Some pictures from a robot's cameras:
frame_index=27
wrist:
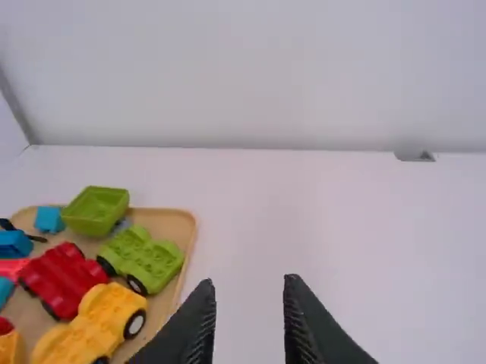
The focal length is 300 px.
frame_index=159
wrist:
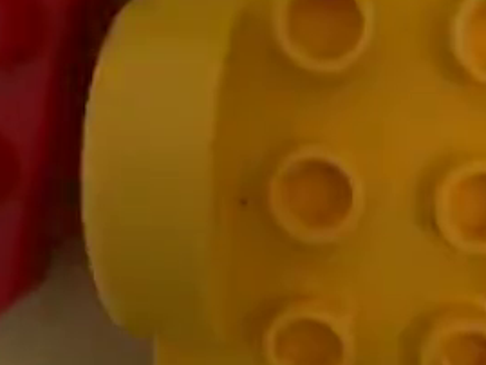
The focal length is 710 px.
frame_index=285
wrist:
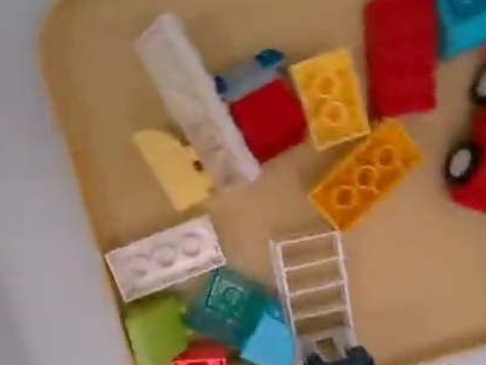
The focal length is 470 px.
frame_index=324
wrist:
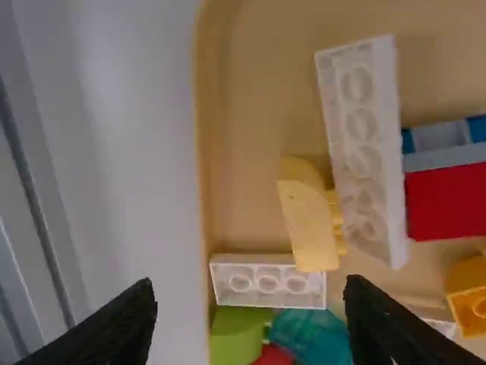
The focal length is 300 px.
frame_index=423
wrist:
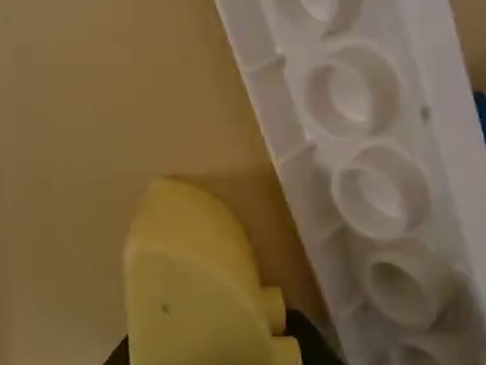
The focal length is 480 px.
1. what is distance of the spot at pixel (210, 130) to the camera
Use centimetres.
9.0 cm
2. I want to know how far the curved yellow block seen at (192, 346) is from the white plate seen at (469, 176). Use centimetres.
4.3 cm
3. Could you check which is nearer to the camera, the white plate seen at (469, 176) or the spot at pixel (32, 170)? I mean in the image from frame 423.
the white plate seen at (469, 176)
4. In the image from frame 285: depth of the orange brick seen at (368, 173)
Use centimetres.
27.5 cm
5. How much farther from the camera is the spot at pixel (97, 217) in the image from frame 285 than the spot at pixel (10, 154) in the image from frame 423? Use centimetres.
18.1 cm
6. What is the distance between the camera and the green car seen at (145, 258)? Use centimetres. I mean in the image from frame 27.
33.7 cm
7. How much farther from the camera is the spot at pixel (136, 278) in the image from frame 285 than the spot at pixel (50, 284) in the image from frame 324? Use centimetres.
7.7 cm
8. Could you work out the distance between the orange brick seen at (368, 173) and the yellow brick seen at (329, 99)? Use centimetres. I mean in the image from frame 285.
4.9 cm
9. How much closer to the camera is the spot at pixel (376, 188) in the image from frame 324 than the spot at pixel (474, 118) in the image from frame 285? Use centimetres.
17.3 cm
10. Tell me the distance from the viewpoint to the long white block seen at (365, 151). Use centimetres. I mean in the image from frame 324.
12.8 cm
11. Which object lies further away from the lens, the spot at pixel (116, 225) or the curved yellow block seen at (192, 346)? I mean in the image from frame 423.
the spot at pixel (116, 225)
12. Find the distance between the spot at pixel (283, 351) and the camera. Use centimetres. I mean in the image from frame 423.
6.8 cm
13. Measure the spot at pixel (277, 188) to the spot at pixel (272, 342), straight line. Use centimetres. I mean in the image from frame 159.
1.5 cm
